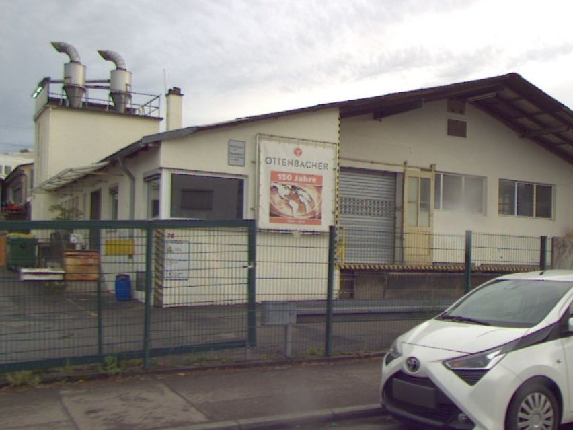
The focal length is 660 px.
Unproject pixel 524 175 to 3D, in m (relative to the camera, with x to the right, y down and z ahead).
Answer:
(8.75, -1.40, 23.93)

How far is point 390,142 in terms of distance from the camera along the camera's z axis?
21.1 m

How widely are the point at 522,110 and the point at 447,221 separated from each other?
443cm

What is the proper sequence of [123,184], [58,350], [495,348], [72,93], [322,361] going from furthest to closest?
[72,93] → [123,184] → [322,361] → [58,350] → [495,348]

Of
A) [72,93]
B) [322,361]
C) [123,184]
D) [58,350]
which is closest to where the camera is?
[58,350]

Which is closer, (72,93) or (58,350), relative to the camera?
(58,350)

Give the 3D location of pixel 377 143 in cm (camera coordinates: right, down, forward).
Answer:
(288, -214, 2079)

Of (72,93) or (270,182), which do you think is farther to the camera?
(72,93)

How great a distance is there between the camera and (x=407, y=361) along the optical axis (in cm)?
569

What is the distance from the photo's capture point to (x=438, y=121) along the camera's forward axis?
22.0 meters

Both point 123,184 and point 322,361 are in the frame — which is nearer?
point 322,361

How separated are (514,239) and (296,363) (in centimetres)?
1713

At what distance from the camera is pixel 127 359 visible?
7951mm

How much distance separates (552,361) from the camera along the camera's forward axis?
5450 mm

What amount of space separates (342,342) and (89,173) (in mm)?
14674

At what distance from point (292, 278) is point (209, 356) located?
8.75 meters

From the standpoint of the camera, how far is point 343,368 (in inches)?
316

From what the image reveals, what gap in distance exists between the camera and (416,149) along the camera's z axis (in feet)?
70.7

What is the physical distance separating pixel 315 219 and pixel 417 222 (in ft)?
18.2

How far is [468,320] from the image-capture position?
5.77 m

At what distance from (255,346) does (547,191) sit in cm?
1851

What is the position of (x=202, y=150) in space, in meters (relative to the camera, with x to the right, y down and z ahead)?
(-1.98, -1.46, 15.90)

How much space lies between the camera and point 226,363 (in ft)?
26.6
